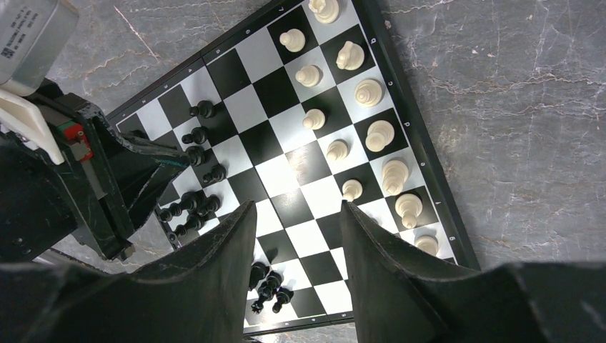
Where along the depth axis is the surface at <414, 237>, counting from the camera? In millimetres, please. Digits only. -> 245
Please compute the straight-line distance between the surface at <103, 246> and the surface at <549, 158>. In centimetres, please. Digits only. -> 29.6
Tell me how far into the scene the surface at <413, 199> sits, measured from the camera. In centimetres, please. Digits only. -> 23.2
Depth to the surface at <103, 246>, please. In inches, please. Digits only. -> 7.0
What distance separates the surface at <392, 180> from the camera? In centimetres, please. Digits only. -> 22.6
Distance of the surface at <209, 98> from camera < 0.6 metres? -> yes
